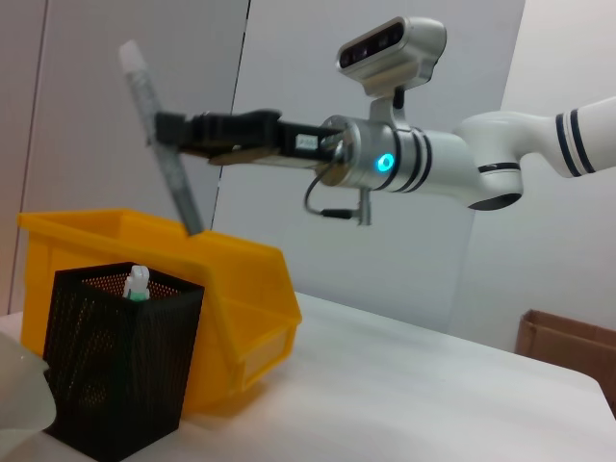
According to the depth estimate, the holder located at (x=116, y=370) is 37 cm from the camera.
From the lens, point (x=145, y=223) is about 60 cm away.
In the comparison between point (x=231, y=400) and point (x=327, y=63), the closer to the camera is point (x=231, y=400).
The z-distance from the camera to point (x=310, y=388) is 56 cm.
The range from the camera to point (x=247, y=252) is 56 cm.
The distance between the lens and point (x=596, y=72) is 246 cm.
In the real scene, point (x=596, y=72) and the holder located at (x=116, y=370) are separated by 260 cm, point to point.
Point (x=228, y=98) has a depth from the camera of 91 cm.
